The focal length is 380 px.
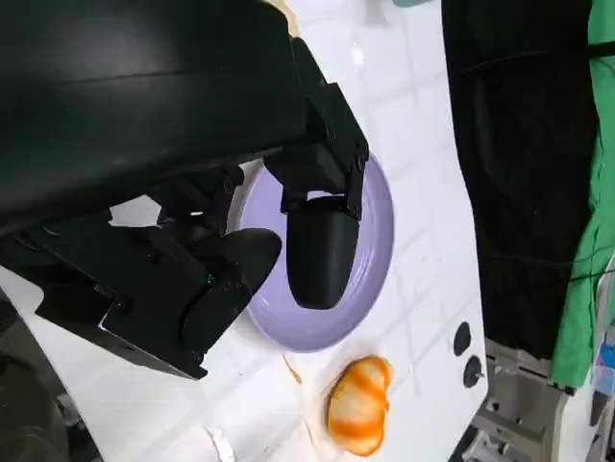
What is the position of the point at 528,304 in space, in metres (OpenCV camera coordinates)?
(0.497, 0.166, 0.864)

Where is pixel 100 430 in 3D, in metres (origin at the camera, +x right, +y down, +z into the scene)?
(-0.140, 0.131, 0.246)

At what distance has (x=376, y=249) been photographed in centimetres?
41.3

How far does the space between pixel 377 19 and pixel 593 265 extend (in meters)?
0.69

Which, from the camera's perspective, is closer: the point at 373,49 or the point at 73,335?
the point at 73,335

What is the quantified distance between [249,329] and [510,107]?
72.3cm

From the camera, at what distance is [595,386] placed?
3.485ft

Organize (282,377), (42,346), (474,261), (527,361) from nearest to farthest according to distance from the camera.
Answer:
1. (42,346)
2. (282,377)
3. (474,261)
4. (527,361)

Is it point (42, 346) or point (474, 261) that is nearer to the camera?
point (42, 346)

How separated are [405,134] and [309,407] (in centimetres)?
32.2

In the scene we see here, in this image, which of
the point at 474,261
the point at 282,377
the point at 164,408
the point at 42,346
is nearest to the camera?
the point at 42,346

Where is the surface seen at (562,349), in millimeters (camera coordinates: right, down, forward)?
(547, 258, 819)

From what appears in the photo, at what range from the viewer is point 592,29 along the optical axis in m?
0.65

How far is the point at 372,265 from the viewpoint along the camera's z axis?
1.350ft

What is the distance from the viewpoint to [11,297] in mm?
207

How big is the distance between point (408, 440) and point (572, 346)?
0.52 metres

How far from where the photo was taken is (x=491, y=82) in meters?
0.78

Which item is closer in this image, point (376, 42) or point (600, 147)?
point (376, 42)

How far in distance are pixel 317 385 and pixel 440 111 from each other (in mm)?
373

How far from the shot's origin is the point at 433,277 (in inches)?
20.73

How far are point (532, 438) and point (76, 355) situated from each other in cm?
125.5

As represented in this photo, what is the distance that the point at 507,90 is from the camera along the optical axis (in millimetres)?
762

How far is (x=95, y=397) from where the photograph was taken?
0.24 meters
